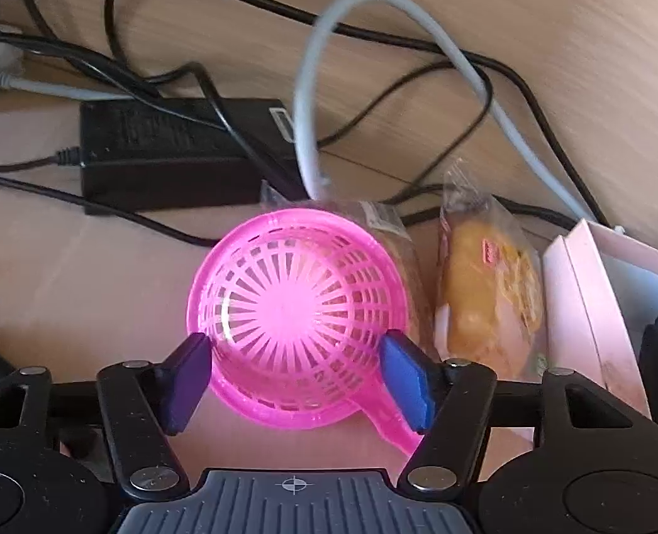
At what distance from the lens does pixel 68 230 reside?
0.595 feet

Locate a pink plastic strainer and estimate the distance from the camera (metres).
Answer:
[298,305], 0.142 metres

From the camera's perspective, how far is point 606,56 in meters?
0.200

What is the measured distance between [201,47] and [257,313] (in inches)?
6.55

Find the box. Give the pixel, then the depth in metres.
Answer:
(581, 305), 0.190 metres

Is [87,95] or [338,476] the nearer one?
[338,476]

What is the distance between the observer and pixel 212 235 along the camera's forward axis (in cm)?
20.6

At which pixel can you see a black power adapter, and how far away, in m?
(172,154), 0.189 m

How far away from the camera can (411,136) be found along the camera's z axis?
0.825 ft

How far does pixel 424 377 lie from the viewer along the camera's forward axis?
0.104 m

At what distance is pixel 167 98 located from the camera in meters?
0.208

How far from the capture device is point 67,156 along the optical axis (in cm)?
18.5

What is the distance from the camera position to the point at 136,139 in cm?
18.7

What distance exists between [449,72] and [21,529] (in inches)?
9.64

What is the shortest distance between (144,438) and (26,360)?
0.106 metres

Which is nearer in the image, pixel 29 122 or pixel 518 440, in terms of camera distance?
pixel 518 440

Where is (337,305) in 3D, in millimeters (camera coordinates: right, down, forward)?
(3, 12, 143)

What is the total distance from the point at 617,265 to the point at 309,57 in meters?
0.187

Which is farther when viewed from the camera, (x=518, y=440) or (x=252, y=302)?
(x=518, y=440)

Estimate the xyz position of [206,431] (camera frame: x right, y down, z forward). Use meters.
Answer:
(-0.041, 0.058, 0.153)
